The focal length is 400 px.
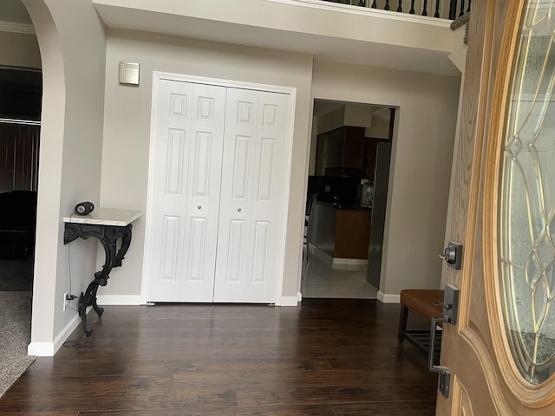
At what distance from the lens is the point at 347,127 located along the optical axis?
22.4 feet

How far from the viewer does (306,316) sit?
12.0 ft

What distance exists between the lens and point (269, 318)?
11.6ft

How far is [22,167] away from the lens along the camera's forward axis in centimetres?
595

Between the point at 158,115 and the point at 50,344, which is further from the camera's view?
the point at 158,115

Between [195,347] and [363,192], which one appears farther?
[363,192]

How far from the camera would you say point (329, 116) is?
25.0 feet

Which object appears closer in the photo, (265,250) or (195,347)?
(195,347)

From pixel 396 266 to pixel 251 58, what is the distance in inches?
103

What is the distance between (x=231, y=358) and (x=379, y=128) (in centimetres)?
578

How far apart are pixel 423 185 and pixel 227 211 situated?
2.13m

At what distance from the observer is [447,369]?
1.13m

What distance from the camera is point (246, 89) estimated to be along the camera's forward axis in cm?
370

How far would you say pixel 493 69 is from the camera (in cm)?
98

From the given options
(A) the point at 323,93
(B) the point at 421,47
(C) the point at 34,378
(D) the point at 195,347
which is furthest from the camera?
(A) the point at 323,93

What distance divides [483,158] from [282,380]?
1.95 metres

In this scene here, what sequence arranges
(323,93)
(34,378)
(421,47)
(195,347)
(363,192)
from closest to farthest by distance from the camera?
(34,378) → (195,347) → (421,47) → (323,93) → (363,192)

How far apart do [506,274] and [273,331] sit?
2.52 metres

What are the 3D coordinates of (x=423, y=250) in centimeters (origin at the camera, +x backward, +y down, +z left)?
(-433, 47, -160)

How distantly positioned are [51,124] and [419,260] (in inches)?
145

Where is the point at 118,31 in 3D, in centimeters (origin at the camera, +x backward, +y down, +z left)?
(-344, -154, 139)

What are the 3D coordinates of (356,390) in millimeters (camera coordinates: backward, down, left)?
(-2410, 1113, -484)

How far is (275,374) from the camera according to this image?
2527 mm
